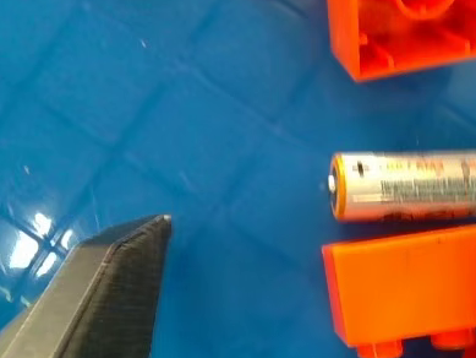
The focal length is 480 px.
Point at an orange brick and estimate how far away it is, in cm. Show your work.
Pixel: (412, 285)
Edge pixels: (405, 235), (421, 338)
Span in the image = √((421 − 405)² + (338 − 235)²) = 104 px
Physical span ≈ 2.1 cm
Distance = focal length × physical span ÷ span in the image = 480 × 2.1 ÷ 104 = 9.7 cm
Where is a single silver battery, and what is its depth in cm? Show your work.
Pixel: (449, 184)
Edge pixels: (449, 151), (450, 216)
Span in the image = √((450 − 449)² + (216 − 151)²) = 65 px
Physical span ≈ 1.4 cm
Distance = focal length × physical span ÷ span in the image = 480 × 1.4 ÷ 65 = 10.3 cm
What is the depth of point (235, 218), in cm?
11.4
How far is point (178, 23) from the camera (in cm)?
11.8
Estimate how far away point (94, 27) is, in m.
0.117
